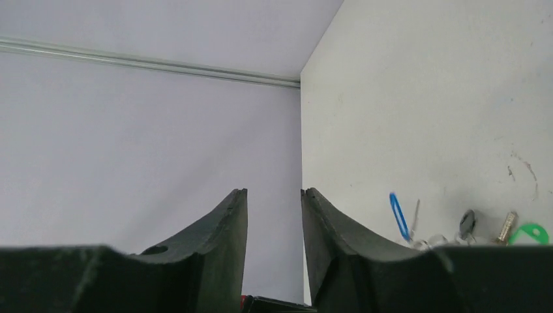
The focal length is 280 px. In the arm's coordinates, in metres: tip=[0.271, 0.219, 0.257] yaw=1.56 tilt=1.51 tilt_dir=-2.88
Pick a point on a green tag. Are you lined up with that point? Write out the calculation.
Green tag: pixel (531, 234)
Going straight down, the gripper lands: right of the picture
Error right in the picture ≈ -0.048 m
Error up in the picture ≈ -0.012 m
Picture right, in the arm's axes = (cos(yaw), sin(yaw)) = (cos(1.56), sin(1.56)) = (0.011, 1.000)
Picture up, in the arm's axes = (-sin(yaw), cos(yaw)) = (-1.000, 0.011)
Move = error right × picture right + error up × picture up = -0.048 × (0.011, 1.000) + (-0.012) × (-1.000, 0.011) = (0.011, -0.048) m
Goal = tip + move = (0.271, 0.219) + (0.011, -0.048) = (0.282, 0.171) m
Distance to move = √(0.011² + (-0.048)²) = 0.049 m
Lined up (within 0.02 m)? 0.049 ≥ 0.02, so no
